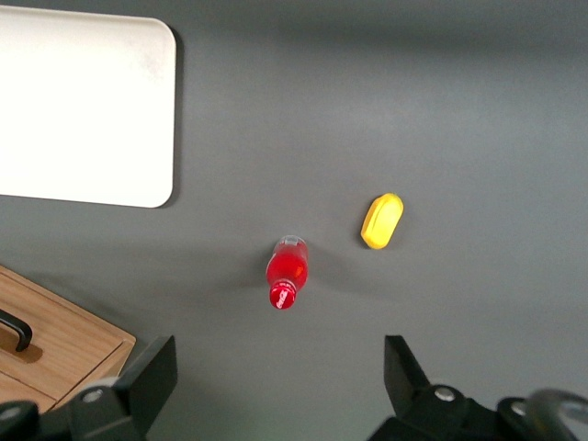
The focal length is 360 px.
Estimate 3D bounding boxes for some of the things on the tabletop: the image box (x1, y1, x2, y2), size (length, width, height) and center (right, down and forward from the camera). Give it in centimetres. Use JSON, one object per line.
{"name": "red bottle", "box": [266, 235, 308, 310], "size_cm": [4.7, 4.2, 18.6], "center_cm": [-0.7, 5.5, 46.0]}

